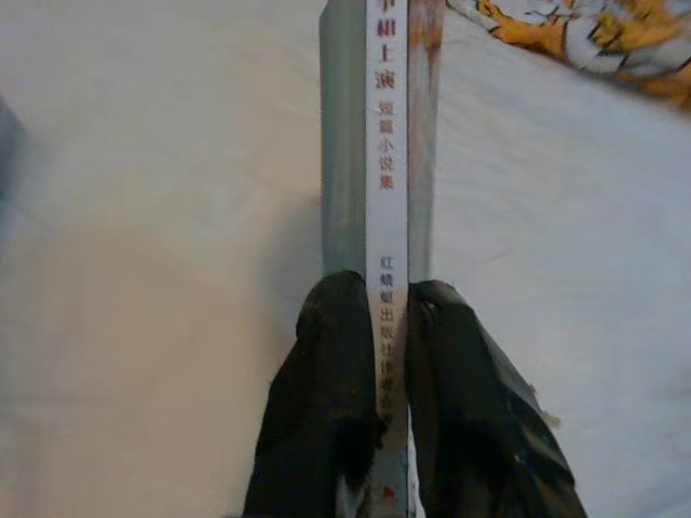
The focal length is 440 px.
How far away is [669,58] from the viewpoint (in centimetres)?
61.4

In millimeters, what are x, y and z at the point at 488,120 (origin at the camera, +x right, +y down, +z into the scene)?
(162, -164, 516)

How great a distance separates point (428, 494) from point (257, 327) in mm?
202

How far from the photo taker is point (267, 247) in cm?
30.7

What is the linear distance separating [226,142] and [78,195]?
0.417ft

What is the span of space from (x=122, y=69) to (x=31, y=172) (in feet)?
0.578

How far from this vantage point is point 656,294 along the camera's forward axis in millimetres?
370

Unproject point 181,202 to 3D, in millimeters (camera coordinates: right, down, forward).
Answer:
(-124, -42, 324)

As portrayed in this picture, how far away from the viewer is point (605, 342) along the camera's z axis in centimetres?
32.2

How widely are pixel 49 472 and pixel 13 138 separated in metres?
0.253

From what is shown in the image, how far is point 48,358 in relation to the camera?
23.3 centimetres

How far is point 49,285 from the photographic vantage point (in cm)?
26.1

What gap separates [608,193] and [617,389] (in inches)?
9.59

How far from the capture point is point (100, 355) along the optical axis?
0.784 ft

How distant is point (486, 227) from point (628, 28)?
49.9 centimetres

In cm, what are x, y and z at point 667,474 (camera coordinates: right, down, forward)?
(19.6, 13.2, 27.2)

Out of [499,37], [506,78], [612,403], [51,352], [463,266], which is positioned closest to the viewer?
[51,352]

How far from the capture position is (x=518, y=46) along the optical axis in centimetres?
69.3

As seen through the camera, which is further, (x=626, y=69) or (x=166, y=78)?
(x=626, y=69)

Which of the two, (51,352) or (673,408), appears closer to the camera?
(51,352)

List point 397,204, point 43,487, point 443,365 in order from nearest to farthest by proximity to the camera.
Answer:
point 443,365
point 397,204
point 43,487

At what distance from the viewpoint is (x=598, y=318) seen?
1.104 feet
